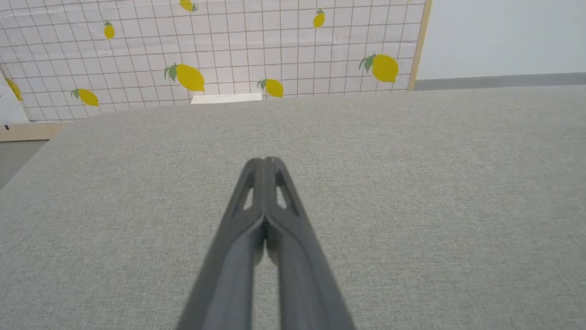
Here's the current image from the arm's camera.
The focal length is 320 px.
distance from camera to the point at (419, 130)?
16 inches
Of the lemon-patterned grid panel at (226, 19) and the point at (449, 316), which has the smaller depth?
the point at (449, 316)
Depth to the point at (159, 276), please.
9 inches
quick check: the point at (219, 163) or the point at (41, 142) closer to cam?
the point at (219, 163)
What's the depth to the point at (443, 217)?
11 inches
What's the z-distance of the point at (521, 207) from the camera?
12 inches
